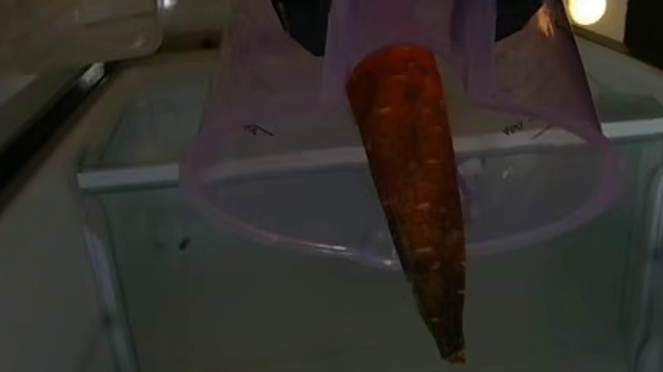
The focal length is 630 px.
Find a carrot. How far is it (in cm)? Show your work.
Position in the image: (413, 188)
Opposite edges: (385, 215), (459, 195)
Span in the image = √((459 - 385)² + (215 - 195)²) = 77 px
Real span ≈ 1.3 cm
Distance from the camera = focal length × real span / span in the image = 630 × 1.3 / 77 = 10.6 cm
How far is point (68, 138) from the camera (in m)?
0.423
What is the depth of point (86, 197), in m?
0.439
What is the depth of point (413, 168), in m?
0.100
